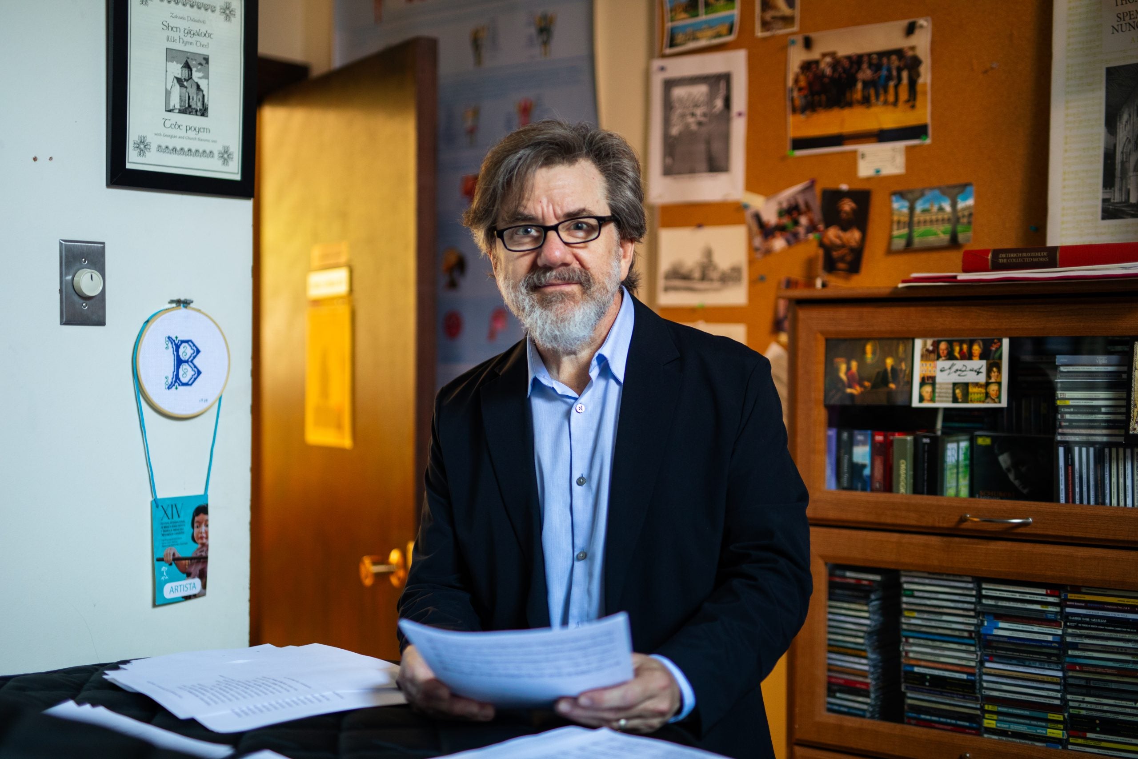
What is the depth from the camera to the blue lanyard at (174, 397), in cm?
151.6
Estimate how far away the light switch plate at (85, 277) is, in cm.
144.9
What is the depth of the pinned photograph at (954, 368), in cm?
184.6
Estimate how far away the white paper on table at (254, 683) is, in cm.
96.3
